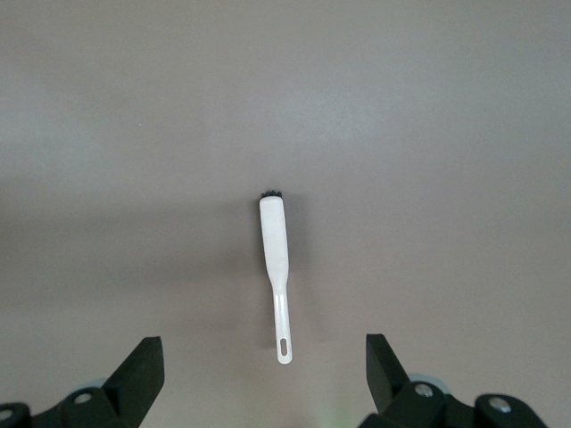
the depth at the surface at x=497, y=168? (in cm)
59.5 centimetres
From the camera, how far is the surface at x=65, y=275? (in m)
0.624 metres
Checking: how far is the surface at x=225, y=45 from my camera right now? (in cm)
55.1 centimetres
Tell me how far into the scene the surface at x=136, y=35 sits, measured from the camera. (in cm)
54.6 centimetres
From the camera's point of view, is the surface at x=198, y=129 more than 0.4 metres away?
Yep
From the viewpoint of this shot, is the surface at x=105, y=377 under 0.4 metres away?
Nope
